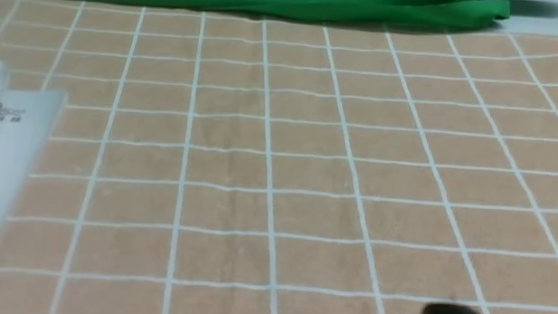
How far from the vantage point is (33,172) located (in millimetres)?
416

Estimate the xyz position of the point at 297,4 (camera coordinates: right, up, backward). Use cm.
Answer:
(1.4, 11.6, -62.2)

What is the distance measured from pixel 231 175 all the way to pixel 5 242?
12.0cm

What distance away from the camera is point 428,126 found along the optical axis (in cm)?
48.9

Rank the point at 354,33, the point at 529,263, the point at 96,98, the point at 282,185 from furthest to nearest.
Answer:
the point at 354,33 > the point at 96,98 > the point at 282,185 > the point at 529,263

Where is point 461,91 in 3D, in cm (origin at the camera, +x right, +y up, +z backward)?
(11.6, 4.2, -52.9)

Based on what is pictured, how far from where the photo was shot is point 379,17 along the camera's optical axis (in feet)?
2.027

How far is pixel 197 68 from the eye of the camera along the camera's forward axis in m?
0.531

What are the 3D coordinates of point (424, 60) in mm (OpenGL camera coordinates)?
(100, 66, -566)

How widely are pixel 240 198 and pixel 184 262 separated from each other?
0.058 m

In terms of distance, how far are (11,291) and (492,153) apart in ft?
0.885

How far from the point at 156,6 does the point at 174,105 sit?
0.154 meters

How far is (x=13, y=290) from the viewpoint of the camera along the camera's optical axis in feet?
1.125

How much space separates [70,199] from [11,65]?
0.157 m

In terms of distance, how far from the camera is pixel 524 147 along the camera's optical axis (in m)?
0.475

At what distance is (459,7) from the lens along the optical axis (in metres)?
0.622

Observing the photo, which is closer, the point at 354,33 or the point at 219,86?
the point at 219,86

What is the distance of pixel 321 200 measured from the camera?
1.363 ft

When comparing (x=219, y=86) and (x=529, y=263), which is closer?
(x=529, y=263)

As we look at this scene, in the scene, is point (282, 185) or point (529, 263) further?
point (282, 185)

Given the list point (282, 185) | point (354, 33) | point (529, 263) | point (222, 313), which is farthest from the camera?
point (354, 33)

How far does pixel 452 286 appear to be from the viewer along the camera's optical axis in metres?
0.366

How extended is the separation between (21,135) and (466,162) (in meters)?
0.245
